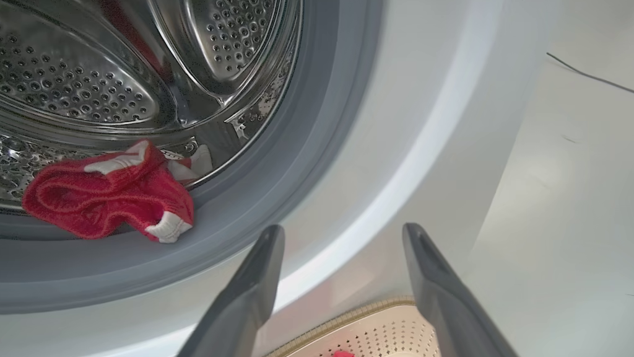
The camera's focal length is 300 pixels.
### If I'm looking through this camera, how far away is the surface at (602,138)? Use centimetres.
roughly 60.9 centimetres

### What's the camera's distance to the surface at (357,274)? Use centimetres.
roughly 27.7 centimetres

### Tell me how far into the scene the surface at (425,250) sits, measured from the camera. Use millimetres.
roughly 81 millimetres

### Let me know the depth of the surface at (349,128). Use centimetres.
roughly 18.7 centimetres

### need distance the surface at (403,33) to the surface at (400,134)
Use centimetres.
roughly 6.7 centimetres

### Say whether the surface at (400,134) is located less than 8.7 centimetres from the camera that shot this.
nope

